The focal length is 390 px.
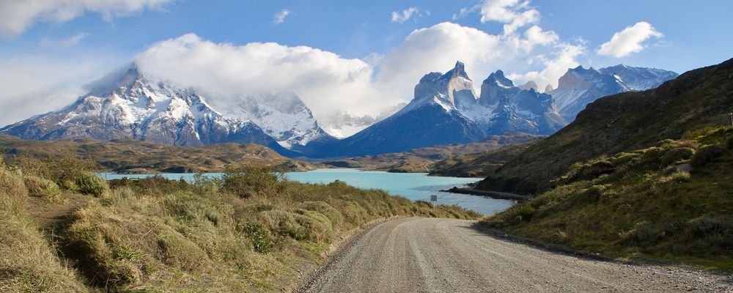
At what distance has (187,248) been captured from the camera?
8422mm

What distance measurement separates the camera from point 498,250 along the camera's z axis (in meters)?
16.5

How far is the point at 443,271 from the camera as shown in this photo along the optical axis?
11938 millimetres

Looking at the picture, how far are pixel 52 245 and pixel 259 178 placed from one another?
19.8 m

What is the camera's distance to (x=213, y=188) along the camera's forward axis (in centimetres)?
1770

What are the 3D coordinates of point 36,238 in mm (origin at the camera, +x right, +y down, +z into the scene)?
(-5381, 1499, 6434)

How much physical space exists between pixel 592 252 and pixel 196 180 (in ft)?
61.2

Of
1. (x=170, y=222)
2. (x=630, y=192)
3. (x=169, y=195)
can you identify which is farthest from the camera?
(x=630, y=192)

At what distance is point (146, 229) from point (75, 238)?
124cm

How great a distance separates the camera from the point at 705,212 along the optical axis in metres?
14.1

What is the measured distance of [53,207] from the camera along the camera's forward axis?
30.1 ft

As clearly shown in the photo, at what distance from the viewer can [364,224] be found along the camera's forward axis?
29375mm

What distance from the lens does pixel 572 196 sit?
2473cm

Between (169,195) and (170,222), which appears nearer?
(170,222)

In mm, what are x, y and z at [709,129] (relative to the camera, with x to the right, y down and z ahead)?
(27406, -1378, 31578)

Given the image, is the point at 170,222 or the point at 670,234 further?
the point at 670,234

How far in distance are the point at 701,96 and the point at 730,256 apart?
279 ft

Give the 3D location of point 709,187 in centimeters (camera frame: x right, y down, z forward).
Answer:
(1390, 165, 1598)

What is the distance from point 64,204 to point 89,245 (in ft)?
12.2

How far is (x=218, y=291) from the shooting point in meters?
7.69

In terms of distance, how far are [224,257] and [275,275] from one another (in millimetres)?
1595

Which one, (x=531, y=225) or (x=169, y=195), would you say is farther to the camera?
(x=531, y=225)

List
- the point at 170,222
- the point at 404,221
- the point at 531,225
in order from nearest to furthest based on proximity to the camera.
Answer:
the point at 170,222, the point at 531,225, the point at 404,221
